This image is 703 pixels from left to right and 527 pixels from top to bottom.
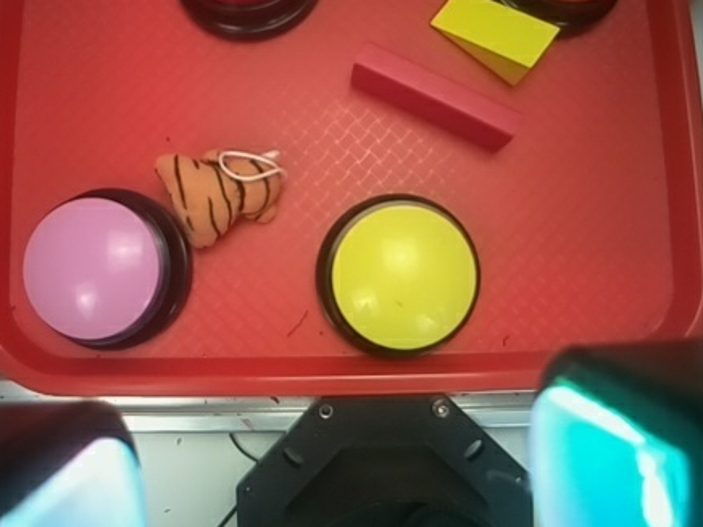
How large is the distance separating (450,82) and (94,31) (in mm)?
210

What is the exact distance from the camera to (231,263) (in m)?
0.295

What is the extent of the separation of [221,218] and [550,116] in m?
0.198

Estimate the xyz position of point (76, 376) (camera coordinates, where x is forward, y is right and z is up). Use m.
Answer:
(0.279, -0.147, -0.061)

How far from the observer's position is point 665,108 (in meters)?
0.311

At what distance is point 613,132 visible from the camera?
12.23 inches

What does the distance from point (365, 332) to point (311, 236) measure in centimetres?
6.6

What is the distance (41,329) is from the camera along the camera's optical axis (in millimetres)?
288

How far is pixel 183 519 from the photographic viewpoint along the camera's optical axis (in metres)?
0.289

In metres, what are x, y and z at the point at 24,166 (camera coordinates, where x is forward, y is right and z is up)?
(0.293, -0.188, 0.055)

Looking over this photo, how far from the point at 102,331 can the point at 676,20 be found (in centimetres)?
36.5

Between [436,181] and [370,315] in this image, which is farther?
[436,181]

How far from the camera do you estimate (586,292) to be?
0.304 metres

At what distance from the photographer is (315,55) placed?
304 mm

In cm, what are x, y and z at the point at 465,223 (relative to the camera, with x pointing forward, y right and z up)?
(30.2, 6.4, 2.3)

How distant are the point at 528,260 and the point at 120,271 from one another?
0.216m

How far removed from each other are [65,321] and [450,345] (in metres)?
0.198

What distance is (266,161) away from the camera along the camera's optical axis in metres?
0.272

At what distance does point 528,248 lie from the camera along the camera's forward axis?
0.995 feet
